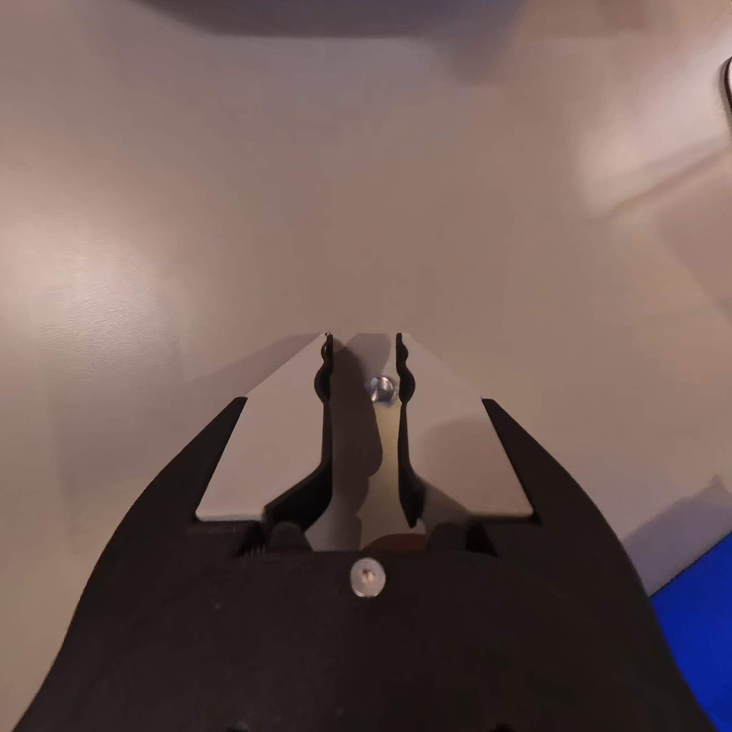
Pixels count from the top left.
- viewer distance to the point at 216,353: 5.7 inches
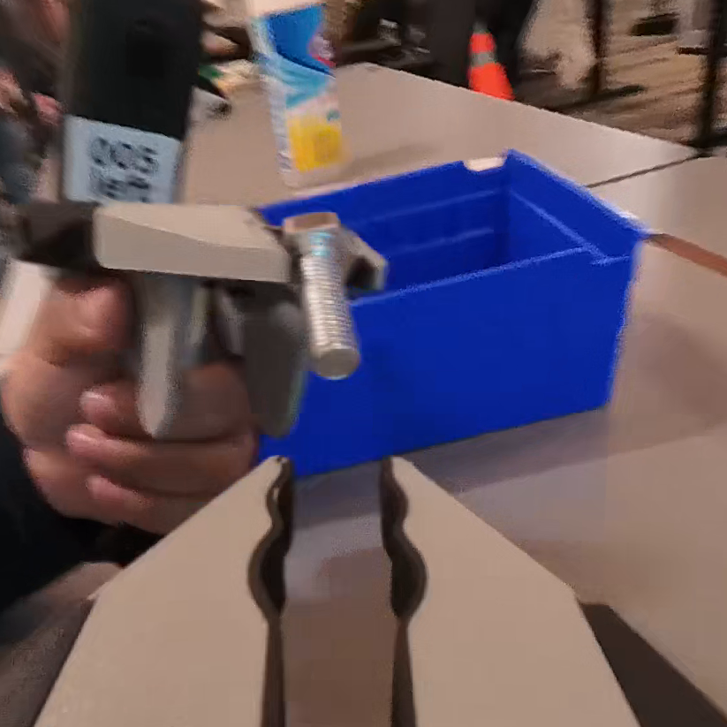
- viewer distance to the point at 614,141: 36.6 inches
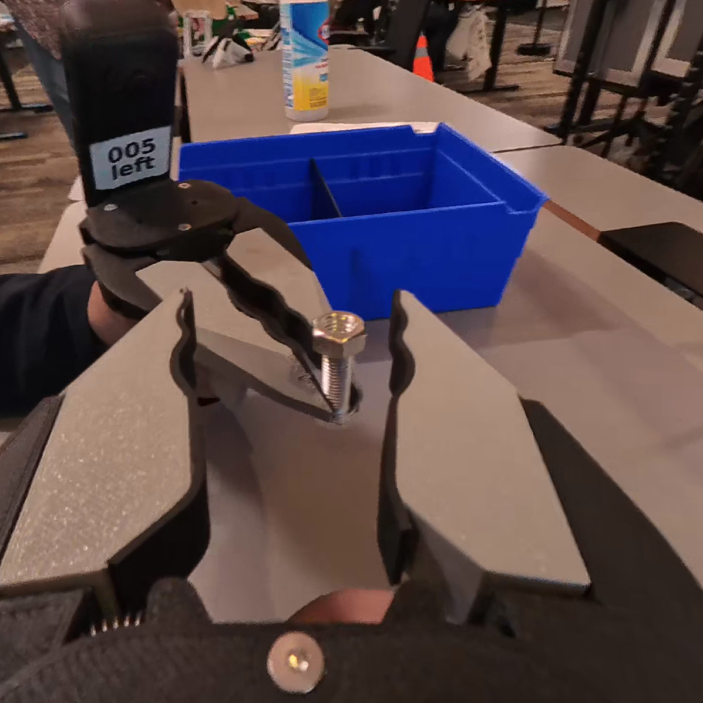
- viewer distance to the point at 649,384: 14.3 inches
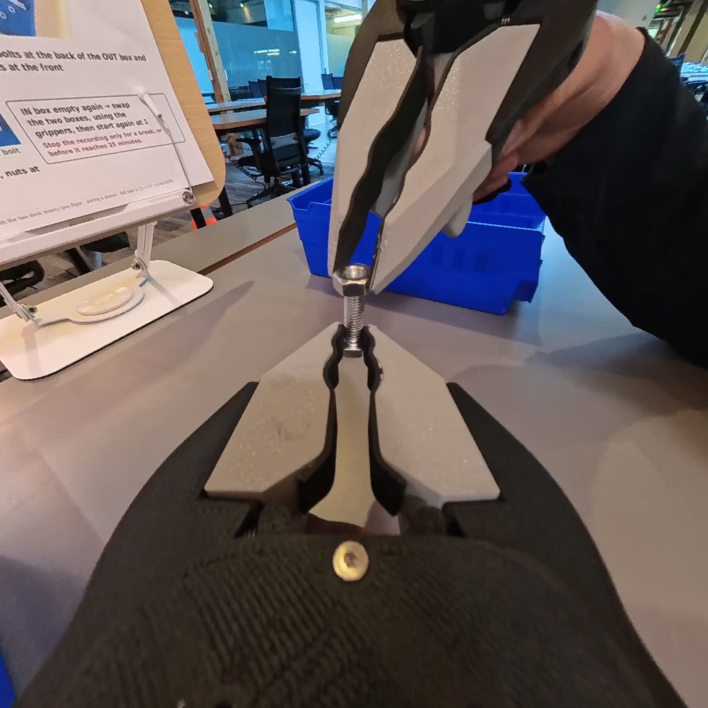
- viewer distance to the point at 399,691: 1.5 inches
